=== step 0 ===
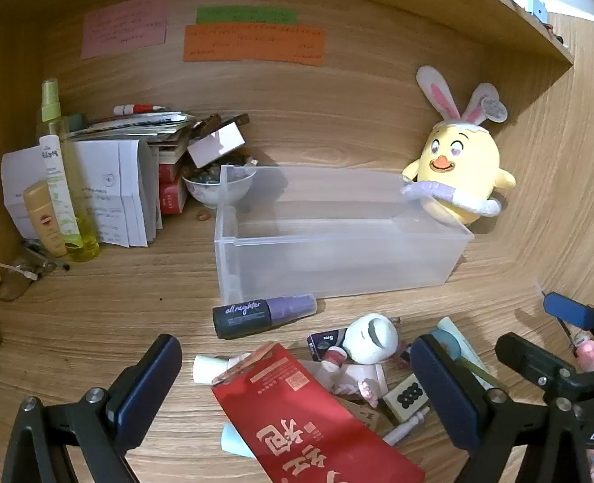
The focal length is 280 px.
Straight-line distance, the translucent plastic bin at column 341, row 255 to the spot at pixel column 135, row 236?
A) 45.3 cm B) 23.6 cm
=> B
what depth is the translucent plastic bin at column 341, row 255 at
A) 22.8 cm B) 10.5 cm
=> A
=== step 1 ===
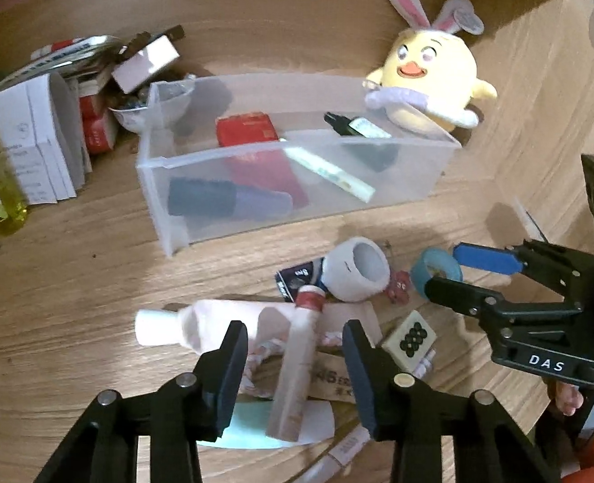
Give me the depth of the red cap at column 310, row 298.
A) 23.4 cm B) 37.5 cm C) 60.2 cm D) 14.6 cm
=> D
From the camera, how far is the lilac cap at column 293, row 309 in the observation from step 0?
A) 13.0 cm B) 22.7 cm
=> B
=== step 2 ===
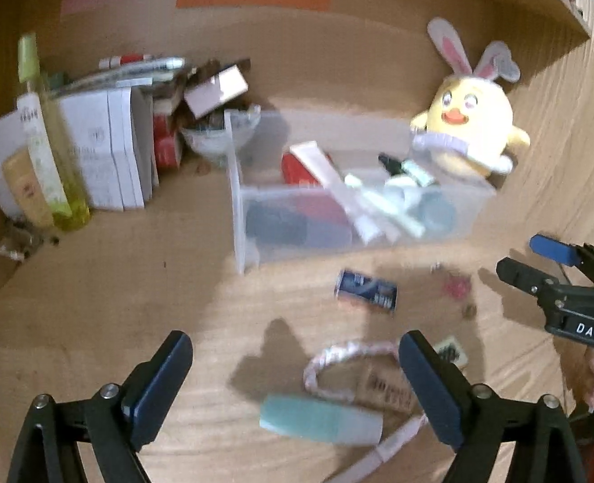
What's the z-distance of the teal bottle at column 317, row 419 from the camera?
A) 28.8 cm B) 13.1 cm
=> B
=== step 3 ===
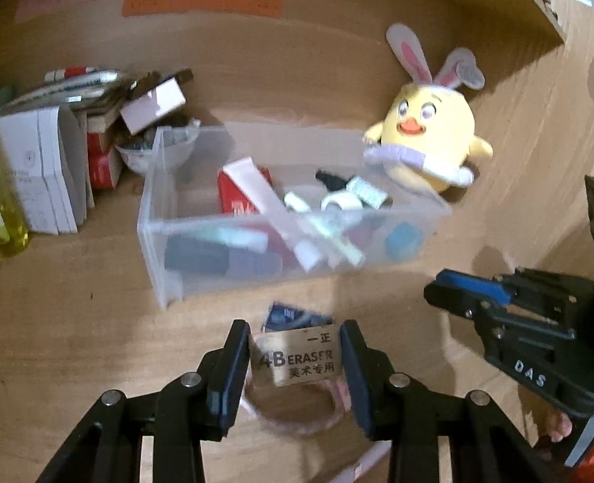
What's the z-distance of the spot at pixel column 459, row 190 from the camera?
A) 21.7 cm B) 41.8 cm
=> B
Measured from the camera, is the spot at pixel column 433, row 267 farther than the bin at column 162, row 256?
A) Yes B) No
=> A
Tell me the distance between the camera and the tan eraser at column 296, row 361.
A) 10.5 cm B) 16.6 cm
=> A
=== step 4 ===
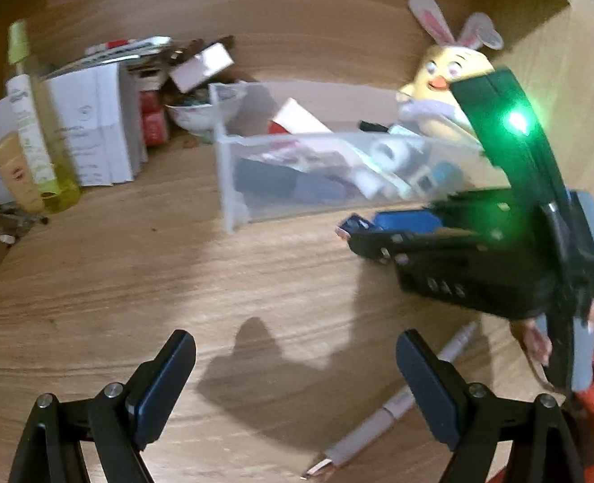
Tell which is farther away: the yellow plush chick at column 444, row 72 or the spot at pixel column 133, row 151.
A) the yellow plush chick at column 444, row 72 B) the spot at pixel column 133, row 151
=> A
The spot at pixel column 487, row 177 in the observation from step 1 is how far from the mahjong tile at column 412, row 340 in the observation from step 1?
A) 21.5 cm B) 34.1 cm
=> B
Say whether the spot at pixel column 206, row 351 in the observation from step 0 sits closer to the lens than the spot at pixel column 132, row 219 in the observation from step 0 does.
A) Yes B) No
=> A
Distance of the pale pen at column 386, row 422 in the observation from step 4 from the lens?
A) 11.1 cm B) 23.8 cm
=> A
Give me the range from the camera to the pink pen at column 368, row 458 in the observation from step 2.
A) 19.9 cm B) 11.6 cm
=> B
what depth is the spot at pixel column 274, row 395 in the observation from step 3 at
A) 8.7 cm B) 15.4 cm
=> B
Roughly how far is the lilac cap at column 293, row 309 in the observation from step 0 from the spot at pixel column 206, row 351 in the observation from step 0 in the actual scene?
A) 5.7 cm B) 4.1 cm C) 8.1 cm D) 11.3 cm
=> C
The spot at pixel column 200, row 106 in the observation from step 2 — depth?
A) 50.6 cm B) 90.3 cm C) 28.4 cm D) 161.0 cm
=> C
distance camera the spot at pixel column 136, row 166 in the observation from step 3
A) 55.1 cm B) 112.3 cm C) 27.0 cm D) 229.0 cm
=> C
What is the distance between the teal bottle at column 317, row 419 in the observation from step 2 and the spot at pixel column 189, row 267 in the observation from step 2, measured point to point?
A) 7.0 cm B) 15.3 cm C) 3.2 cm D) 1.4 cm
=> B
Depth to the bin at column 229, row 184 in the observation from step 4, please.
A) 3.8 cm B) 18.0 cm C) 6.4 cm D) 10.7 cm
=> B
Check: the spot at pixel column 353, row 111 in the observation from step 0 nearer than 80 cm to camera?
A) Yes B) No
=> A
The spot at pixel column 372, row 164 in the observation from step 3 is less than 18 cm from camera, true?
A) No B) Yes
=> A
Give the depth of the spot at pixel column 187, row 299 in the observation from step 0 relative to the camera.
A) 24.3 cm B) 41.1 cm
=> A
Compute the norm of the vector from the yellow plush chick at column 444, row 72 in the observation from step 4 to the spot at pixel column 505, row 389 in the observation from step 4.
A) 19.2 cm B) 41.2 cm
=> B
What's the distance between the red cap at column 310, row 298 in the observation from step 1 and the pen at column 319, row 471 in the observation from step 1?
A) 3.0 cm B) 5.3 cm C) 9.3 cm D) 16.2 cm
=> C
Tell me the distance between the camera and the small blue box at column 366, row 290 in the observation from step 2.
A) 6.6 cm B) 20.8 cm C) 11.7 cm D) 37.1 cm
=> B
